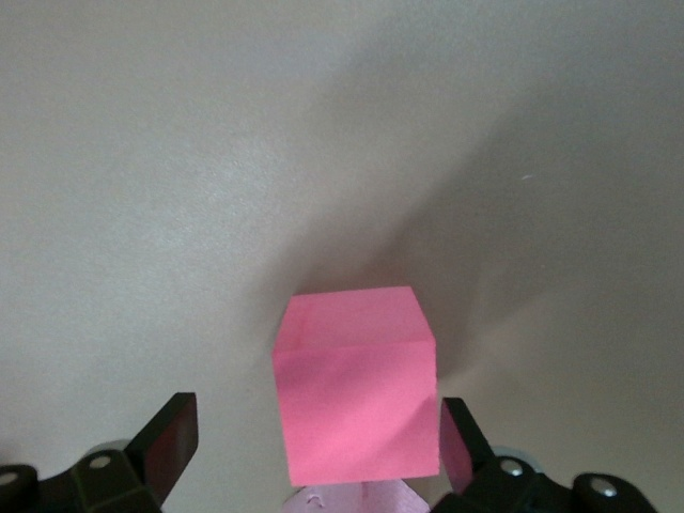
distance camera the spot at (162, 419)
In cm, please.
It's about 12.8 centimeters away.
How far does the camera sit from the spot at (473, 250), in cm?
20.0 centimeters, roughly.
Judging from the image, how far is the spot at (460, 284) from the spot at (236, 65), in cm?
Roughly 14.4 centimeters in a straight line.
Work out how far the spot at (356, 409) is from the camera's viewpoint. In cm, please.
Approximately 15.4 centimeters.
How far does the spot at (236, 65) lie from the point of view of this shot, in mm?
The depth is 180 millimeters.
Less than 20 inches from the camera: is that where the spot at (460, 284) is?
Yes.
